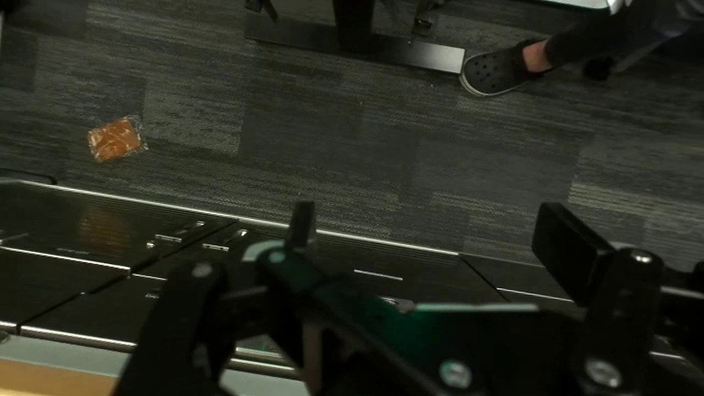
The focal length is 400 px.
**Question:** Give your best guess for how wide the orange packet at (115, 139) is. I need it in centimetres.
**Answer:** 12.4 cm

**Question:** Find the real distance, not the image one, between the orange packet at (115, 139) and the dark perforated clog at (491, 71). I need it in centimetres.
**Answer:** 124.3 cm

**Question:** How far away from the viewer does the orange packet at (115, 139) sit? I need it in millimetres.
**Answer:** 1352 mm

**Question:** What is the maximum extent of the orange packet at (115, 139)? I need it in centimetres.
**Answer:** 18.0 cm

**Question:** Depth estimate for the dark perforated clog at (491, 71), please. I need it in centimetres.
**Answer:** 124.1 cm

